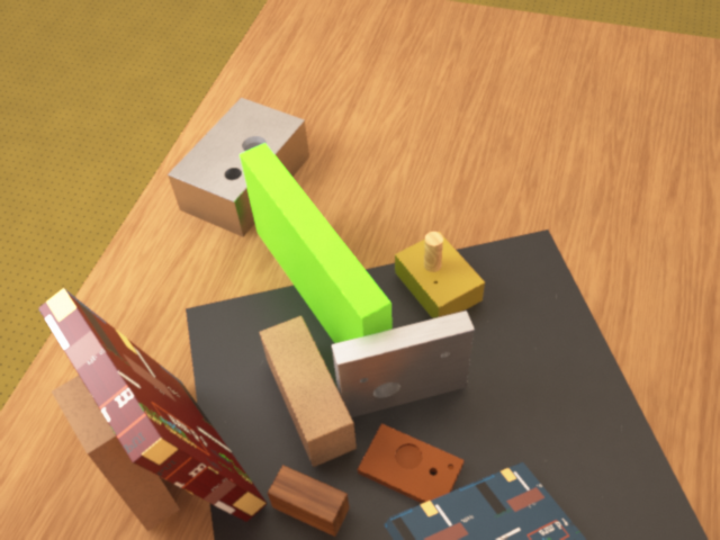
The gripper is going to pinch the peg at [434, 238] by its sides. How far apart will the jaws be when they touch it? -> 1.8 centimeters
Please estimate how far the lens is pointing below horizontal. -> 53°
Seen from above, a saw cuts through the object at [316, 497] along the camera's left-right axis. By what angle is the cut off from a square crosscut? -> 61°
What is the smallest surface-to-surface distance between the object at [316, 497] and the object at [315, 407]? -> 2.0 centimeters
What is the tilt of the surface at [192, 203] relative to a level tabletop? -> 90°
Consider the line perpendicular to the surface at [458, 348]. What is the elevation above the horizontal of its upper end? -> 0°
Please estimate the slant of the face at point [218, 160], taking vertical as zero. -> 90°
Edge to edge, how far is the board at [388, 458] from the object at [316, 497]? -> 3.2 centimeters
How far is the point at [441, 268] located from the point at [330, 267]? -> 15.7 centimeters
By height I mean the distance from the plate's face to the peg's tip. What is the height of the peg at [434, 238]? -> 4.4 centimeters
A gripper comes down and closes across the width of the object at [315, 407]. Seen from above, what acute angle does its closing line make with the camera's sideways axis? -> 21°
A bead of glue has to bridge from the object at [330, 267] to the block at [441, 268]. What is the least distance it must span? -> 7.1 centimeters
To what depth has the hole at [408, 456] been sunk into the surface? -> 0.5 centimeters
